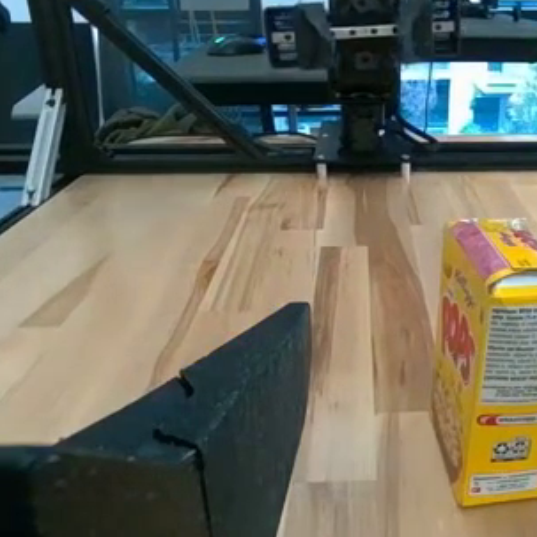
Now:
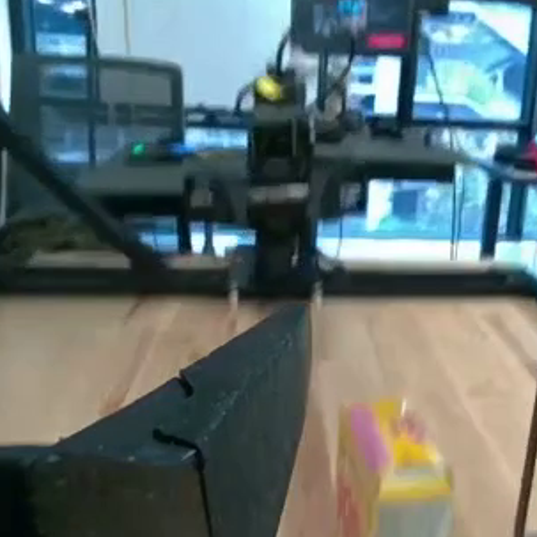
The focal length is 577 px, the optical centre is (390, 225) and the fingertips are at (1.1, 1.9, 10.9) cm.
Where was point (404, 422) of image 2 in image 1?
[517, 236]
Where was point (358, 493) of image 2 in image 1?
[467, 304]
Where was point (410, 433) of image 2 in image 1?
[524, 245]
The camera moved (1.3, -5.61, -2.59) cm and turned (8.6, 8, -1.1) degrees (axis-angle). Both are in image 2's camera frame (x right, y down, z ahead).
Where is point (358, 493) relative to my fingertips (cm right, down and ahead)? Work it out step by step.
Same point in image 1: (467, 304)
Lens distortion: small
Corrected for the turn = (467, 304) rotated by (-8.6, -8, 1.1) degrees = (385, 395)
Parallax in y = 395 - 493 = -98 px
Pixels from centre = 395 - 225 = 170 px
Depth = (focal length * move down - pixels from centre * move ahead) / parallax = (577 * (-5.61) - 170 * (-2.59)) / (-98) = (-3236.97 - (-440.3)) / (-98) = -2796.67 / (-98) = 28.5 cm
Right of the camera = (x - centre x) * depth / focal length = (358 - 390) * 28.5 / 577 = -1.6 cm
Down from the camera = (y - centre y) * depth / focal length = (493 - 225) * 28.5 / 577 = 13.2 cm
From the fingertips = (right, down, depth) - fingertips = (-1.6, 13.2, 28.5) - (1.1, 1.9, 10.9) = (-2.7, 11.3, 17.6) cm
Between the fingers? no
